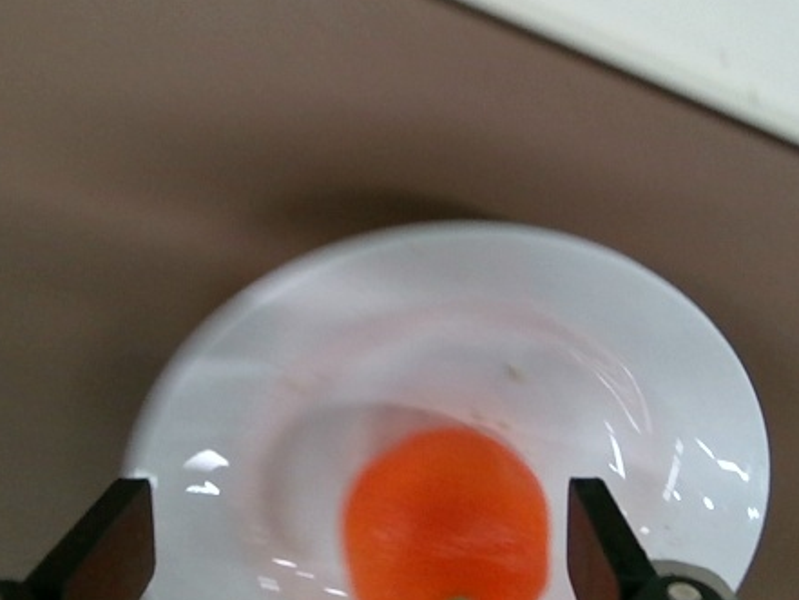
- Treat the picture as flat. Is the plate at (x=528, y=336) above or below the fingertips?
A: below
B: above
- B: above
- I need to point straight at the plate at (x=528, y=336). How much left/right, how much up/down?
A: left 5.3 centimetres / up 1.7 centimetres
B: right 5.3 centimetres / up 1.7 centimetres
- B: right 5.3 centimetres / up 1.7 centimetres
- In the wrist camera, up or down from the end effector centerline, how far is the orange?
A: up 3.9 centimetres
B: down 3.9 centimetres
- B: down 3.9 centimetres
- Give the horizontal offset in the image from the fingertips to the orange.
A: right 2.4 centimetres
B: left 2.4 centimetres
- A: right 2.4 centimetres
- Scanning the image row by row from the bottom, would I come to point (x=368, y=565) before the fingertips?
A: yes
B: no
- A: yes
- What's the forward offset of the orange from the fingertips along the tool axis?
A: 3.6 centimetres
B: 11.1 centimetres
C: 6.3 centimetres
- C: 6.3 centimetres
